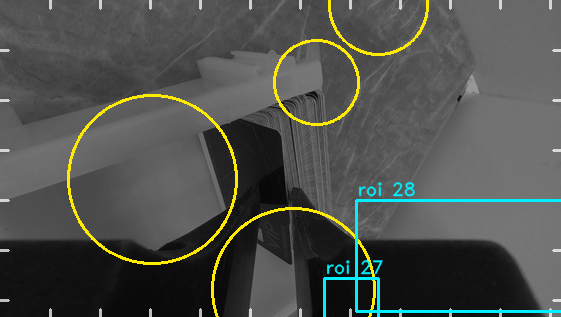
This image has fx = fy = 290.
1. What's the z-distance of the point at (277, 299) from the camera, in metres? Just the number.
0.146
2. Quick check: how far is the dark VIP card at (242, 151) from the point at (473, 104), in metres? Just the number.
0.352
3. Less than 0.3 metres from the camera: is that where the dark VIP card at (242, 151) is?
yes
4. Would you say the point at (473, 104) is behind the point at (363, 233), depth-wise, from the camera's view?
yes
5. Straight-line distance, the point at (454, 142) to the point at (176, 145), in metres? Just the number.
0.345
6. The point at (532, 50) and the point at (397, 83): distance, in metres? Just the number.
0.139
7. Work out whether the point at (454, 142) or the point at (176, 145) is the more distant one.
point at (454, 142)
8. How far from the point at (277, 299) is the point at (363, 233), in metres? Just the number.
0.187
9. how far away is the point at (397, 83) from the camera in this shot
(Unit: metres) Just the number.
0.257
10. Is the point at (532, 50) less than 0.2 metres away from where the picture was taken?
no
